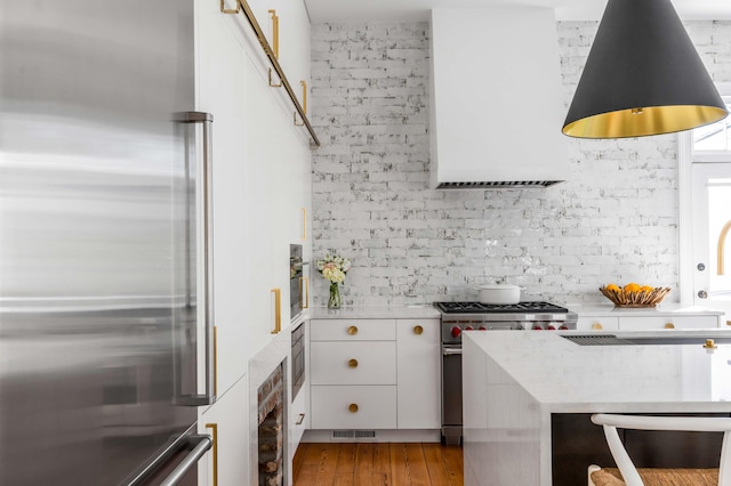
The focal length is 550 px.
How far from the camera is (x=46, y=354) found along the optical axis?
66 cm

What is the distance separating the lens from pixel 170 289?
1070mm

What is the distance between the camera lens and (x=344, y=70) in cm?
412

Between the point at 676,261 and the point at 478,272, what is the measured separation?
1503 mm

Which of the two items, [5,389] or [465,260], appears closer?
[5,389]

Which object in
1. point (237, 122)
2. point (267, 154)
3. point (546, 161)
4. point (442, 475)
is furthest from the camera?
point (546, 161)

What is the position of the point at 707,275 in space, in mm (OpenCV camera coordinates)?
(2575, 245, 4105)

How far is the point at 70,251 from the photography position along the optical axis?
71cm

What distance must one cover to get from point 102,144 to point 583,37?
414 cm

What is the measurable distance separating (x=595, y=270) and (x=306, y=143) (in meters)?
2.34

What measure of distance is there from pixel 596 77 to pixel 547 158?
1864 mm

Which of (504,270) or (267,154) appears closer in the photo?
(267,154)

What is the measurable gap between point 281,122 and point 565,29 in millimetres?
2645

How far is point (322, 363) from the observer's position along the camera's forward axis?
11.8ft

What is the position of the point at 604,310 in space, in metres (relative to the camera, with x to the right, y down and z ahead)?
(1.61, 0.46, 3.68)

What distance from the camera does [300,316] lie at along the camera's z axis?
331 cm

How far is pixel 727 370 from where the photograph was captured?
1.67 metres

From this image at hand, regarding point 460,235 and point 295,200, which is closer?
point 295,200

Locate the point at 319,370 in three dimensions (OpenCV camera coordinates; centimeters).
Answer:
(-30, 84, 359)

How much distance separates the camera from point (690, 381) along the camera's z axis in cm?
154

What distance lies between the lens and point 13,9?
0.61 meters

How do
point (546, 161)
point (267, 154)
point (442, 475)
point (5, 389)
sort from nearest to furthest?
point (5, 389) → point (267, 154) → point (442, 475) → point (546, 161)

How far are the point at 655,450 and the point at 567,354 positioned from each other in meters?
0.40
